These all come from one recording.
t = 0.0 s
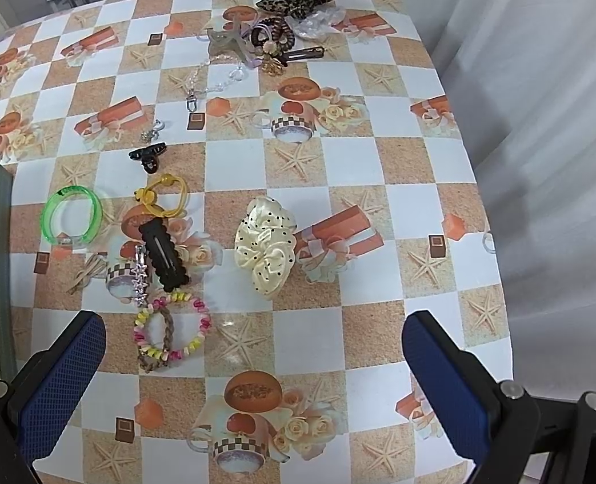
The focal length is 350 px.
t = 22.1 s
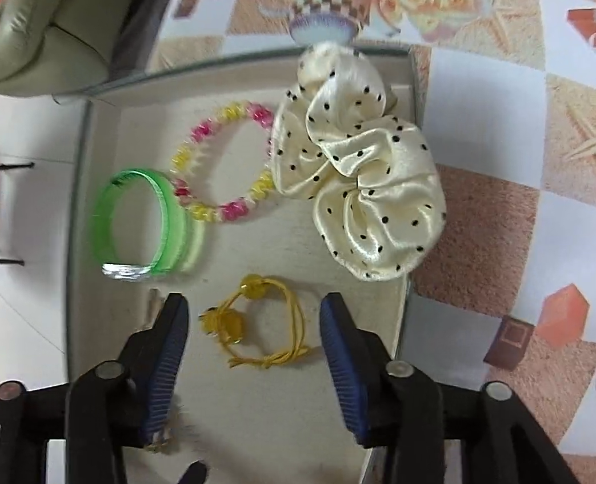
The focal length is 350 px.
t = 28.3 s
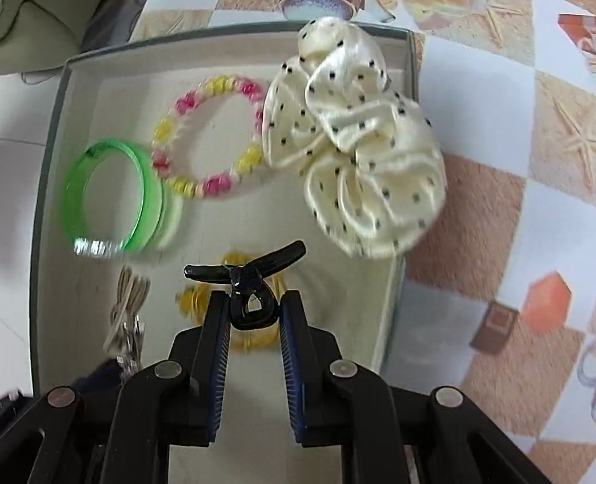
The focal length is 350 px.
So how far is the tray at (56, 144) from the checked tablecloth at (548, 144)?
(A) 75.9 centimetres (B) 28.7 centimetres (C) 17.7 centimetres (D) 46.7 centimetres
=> B
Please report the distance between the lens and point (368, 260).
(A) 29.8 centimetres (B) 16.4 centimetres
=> B
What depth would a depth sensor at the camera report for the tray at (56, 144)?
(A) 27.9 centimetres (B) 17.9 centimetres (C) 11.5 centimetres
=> B
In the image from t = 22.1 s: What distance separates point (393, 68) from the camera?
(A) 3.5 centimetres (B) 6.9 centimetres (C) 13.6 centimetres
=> C
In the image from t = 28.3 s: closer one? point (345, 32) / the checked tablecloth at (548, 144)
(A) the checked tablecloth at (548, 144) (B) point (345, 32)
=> B
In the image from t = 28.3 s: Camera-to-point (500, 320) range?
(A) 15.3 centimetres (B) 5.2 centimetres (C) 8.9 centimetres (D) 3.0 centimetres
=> A
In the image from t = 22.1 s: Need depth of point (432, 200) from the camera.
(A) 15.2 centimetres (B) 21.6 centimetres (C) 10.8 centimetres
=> C
